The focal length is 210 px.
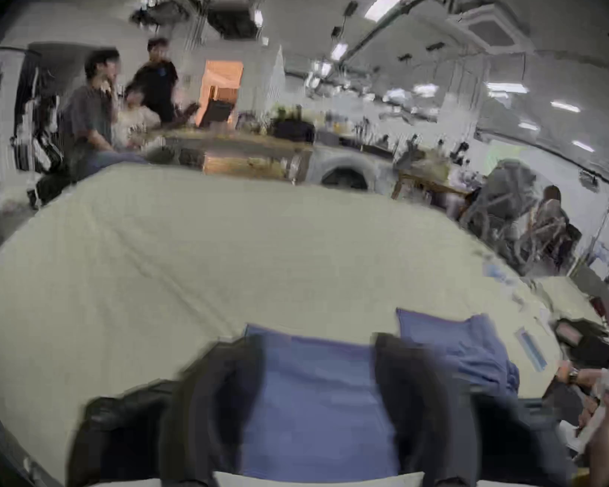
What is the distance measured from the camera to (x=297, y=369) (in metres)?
0.235

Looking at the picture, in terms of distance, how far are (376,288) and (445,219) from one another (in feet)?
2.581

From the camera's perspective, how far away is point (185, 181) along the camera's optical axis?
2.031 ft

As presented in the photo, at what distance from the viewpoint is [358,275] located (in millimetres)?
419

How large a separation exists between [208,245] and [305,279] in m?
0.200

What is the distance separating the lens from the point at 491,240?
2.802 feet

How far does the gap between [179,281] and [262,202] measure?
0.363m

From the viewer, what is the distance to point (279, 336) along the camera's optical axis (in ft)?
0.880

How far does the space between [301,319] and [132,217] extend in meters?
0.446

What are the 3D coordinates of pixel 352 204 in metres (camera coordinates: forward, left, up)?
(0.757, -0.175, 0.146)

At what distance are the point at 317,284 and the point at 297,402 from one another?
20.9 cm

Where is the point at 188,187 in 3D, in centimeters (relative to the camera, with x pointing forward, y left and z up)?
(58.7, 36.3, 17.4)

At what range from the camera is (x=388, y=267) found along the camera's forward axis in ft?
1.521

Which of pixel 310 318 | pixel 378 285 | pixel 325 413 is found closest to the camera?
pixel 325 413

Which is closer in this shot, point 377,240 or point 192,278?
point 192,278

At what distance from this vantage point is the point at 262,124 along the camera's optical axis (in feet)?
3.460

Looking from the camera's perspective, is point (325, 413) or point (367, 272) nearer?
point (325, 413)

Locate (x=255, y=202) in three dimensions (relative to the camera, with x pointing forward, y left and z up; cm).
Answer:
(59.6, 14.2, 11.9)

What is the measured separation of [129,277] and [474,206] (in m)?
1.713

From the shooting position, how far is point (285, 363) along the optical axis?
0.239 metres

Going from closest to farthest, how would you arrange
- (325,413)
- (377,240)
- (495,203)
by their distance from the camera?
(325,413)
(377,240)
(495,203)

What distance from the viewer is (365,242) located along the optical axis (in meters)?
0.536

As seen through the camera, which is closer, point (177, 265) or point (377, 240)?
point (177, 265)
